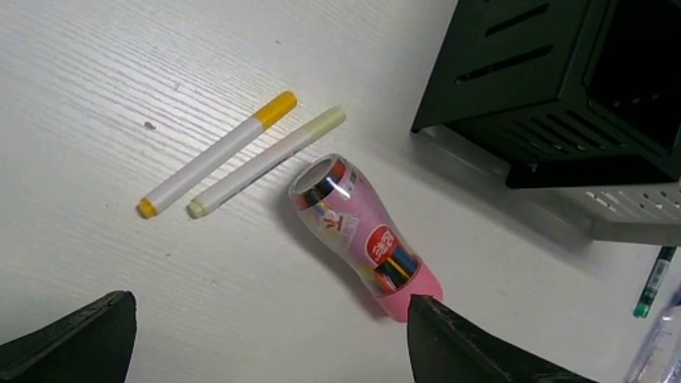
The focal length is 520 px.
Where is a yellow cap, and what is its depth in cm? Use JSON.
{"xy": [284, 103], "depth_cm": 33.7}
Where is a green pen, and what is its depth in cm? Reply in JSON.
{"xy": [640, 311], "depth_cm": 48.3}
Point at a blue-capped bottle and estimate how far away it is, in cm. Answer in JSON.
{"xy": [672, 344], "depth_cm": 48.3}
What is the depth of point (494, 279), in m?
0.42
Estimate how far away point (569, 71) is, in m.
0.26
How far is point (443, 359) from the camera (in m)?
0.11
